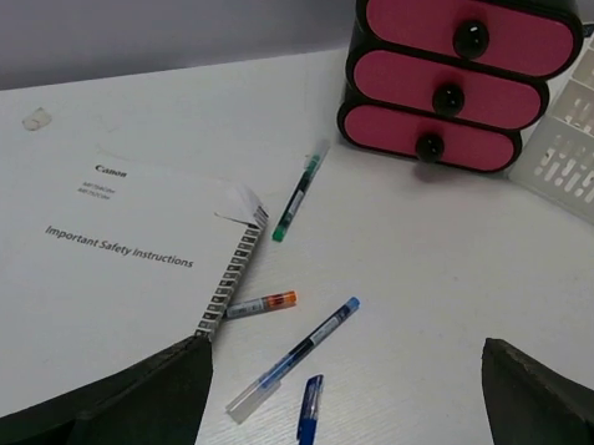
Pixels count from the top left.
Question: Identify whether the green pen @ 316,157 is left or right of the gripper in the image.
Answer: Left

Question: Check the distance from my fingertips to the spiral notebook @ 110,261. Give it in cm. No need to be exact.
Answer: 33 cm

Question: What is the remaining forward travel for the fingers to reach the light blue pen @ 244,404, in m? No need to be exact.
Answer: 0.09 m

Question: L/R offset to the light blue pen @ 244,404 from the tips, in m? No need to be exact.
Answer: 0.08 m left

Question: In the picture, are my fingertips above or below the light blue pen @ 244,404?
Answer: Above

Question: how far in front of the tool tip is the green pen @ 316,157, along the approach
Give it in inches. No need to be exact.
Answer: 14 in

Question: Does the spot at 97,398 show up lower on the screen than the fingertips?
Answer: Yes

